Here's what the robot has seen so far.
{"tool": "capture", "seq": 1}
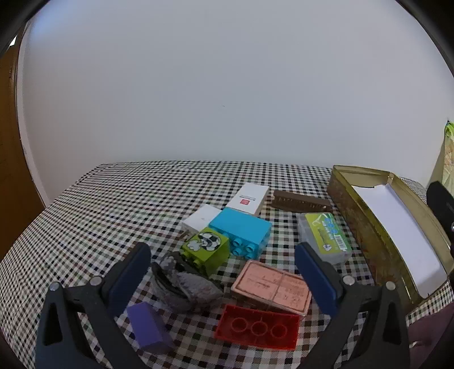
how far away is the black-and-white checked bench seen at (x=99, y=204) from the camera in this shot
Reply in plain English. The depth is 30.0 cm.
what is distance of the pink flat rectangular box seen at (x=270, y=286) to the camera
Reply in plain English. The pink flat rectangular box seen at (x=270, y=286) sits about 13.8 cm away.
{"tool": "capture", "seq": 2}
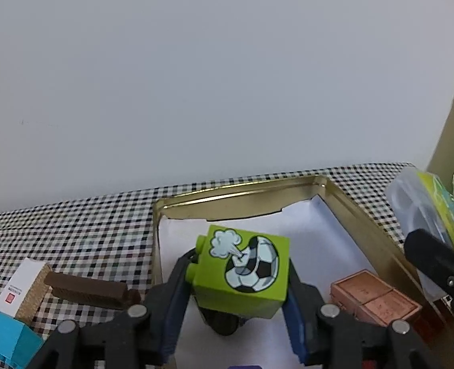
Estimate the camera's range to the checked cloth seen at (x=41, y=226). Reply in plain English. Close to 27.4 cm.
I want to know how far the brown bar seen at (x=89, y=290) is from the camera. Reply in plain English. 17.7 cm or so.
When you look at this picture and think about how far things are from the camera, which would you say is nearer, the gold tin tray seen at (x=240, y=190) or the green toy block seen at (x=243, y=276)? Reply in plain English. The nearer one is the green toy block.
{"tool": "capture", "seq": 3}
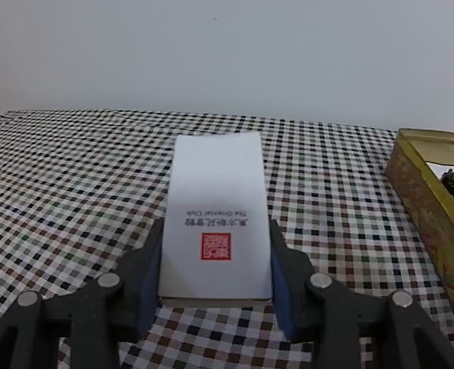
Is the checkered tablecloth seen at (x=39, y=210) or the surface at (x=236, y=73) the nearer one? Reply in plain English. Closer: the checkered tablecloth seen at (x=39, y=210)
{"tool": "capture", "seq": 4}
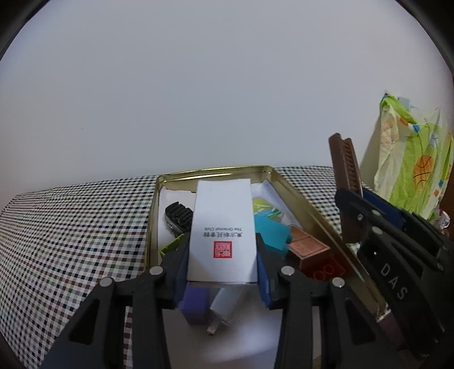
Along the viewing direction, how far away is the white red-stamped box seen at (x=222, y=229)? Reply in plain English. Roughly 11.0 cm.
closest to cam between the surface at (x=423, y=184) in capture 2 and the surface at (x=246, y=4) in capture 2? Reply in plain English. Going with the surface at (x=423, y=184) in capture 2.
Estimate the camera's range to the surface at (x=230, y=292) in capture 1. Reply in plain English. The surface at (x=230, y=292) in capture 1 sits about 15.5 cm away.
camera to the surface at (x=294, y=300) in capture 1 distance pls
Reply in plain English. The camera is 12.1 cm from the surface at (x=294, y=300) in capture 1.
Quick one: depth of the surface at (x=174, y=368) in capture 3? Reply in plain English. About 13.1 cm.
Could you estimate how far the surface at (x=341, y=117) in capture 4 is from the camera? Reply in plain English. 32.4 cm from the camera.
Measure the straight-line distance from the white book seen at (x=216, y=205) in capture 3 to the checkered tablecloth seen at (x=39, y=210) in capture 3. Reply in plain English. About 21.2 cm, straight-line.
